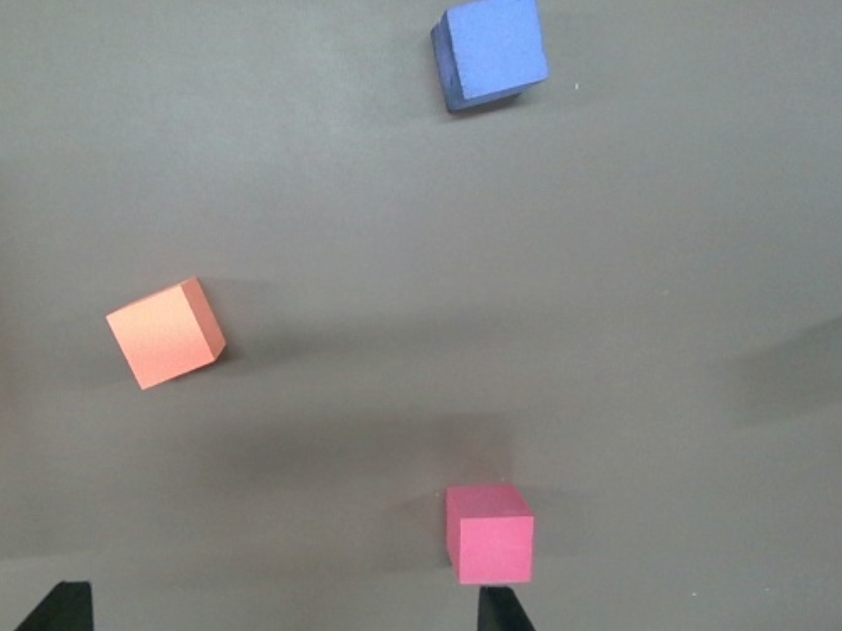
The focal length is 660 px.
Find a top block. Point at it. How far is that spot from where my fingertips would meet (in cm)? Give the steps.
Where the fingertips would meet: pixel (288, 600), depth ≈ 16.4 cm
Top block: pixel (486, 41), depth ≈ 42.6 cm
Ahead = object depth - fingertip depth = 42.6 - 16.4 = 26.2 cm
Right of the fingertips ≈ 11.4 cm
Down from the fingertips ≈ -26.7 cm
Total distance = √(ahead² + right² + down²) = √(26.2² + 11.4² + (-26.7)²) = 39.1 cm
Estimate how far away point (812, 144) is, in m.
0.502
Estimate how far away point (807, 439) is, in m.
0.560
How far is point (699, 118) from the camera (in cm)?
49.7
